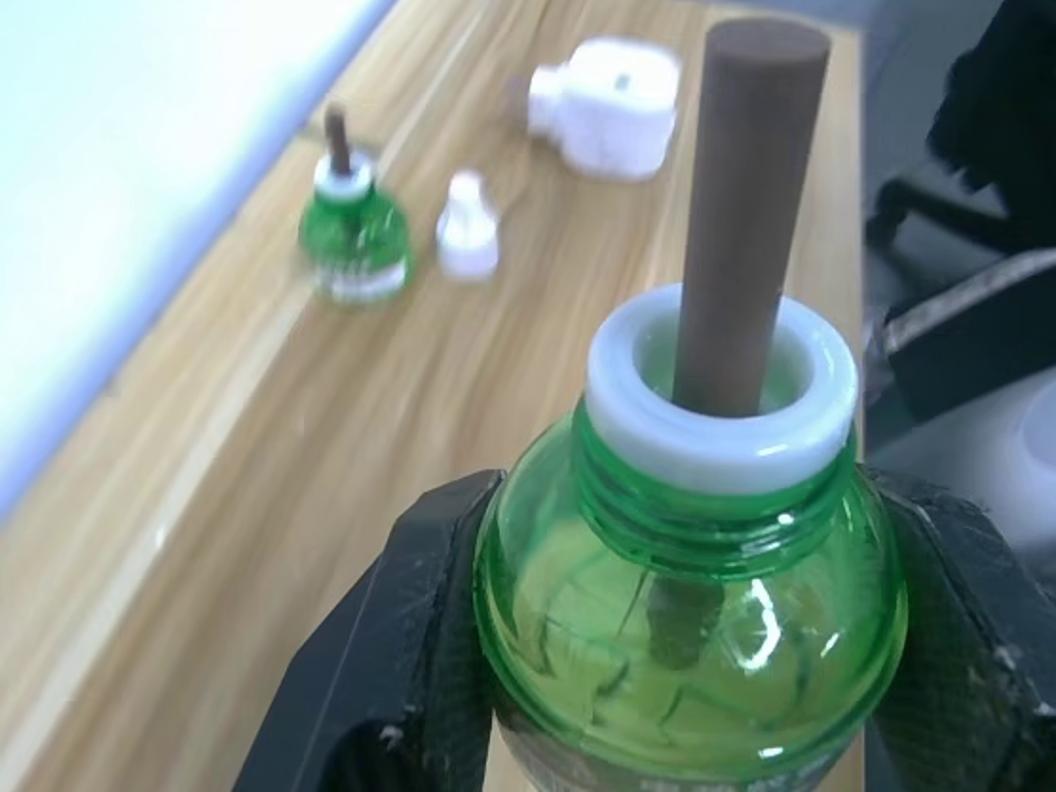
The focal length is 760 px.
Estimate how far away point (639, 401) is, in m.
0.062
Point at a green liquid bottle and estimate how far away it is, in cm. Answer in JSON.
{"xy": [690, 593], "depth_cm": 6.6}
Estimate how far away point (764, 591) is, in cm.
6.7
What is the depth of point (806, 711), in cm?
6.8
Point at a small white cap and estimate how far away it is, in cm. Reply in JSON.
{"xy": [466, 232], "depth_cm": 31.2}
